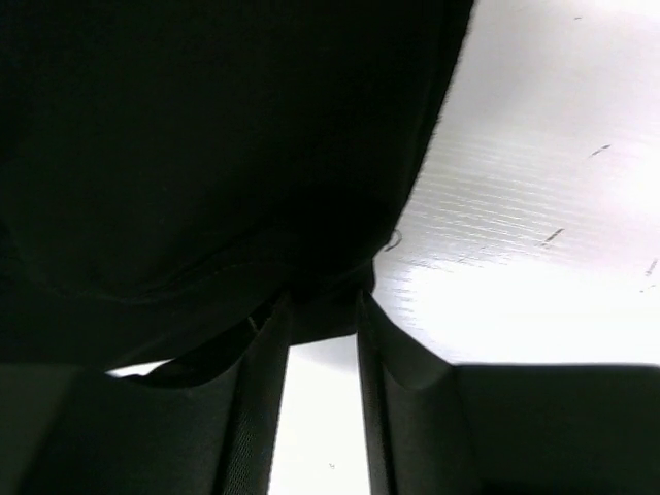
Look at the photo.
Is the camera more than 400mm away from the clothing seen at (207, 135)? no
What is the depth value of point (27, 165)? approximately 149mm
